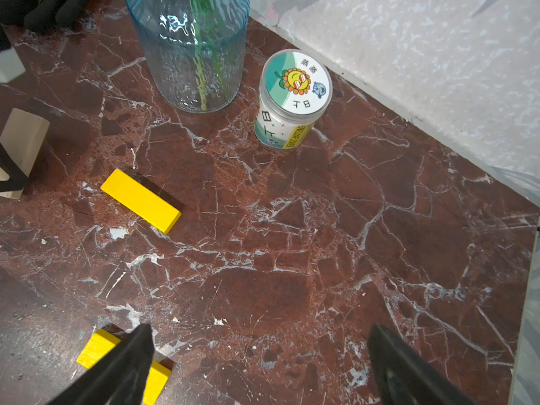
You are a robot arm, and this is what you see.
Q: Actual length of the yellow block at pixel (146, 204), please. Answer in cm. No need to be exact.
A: 9 cm
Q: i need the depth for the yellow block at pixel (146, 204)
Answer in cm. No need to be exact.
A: 27 cm
